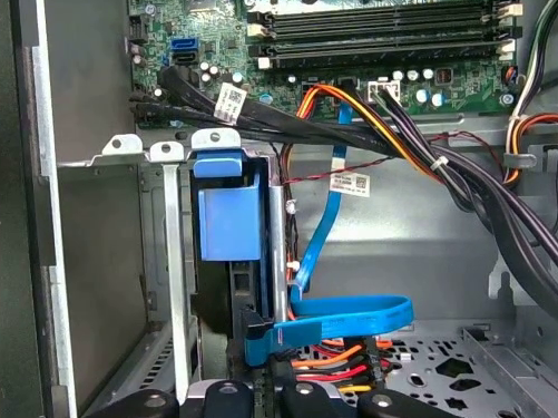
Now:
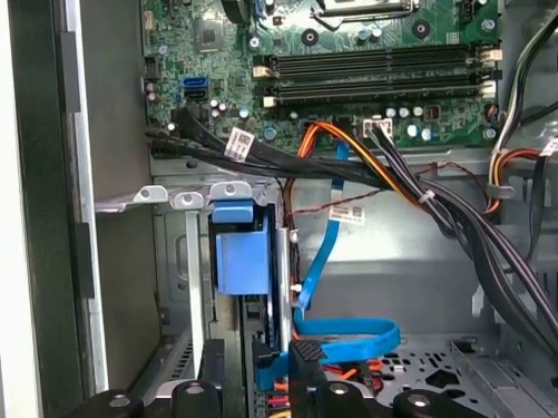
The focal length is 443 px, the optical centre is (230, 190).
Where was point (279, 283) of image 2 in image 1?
[272, 248]
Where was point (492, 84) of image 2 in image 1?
[511, 41]
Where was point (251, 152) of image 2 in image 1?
[243, 112]
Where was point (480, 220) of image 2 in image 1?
[500, 188]
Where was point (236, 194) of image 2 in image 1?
[222, 143]
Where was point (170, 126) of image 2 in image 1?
[157, 92]
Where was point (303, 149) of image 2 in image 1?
[302, 112]
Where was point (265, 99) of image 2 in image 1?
[260, 60]
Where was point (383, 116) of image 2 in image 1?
[390, 78]
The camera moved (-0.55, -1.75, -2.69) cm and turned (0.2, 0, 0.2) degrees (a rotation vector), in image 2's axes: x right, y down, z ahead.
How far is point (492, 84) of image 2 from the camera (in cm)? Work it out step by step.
Match in image 1: (511, 41)
Lens distortion: small
Without the rotation = (511, 41) rotated by (-0.2, 0, -0.2) degrees = (510, 42)
Disparity in y = 42 - 84 = -42 px
Pixels from centre = 42 - 190 = -148 px
Depth = (focal length * move down - pixels from centre * move ahead) / disparity = (443 * (-1.75) - (-148) * (-2.69)) / (-42) = (-775.25 - 398.12) / (-42) = -1173.37 / (-42) = 27.9 cm
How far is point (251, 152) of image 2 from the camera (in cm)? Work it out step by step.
Match in image 1: (243, 112)
Lens distortion: small
Without the rotation = (243, 112) rotated by (-0.2, 0, -0.2) degrees = (243, 114)
Disparity in y = 114 - 152 = -38 px
Pixels from centre = 114 - 190 = -76 px
Depth = (focal length * move down - pixels from centre * move ahead) / disparity = (443 * (-1.75) - (-76) * (-2.69)) / (-38) = (-775.25 - 204.44) / (-38) = -979.69 / (-38) = 25.8 cm
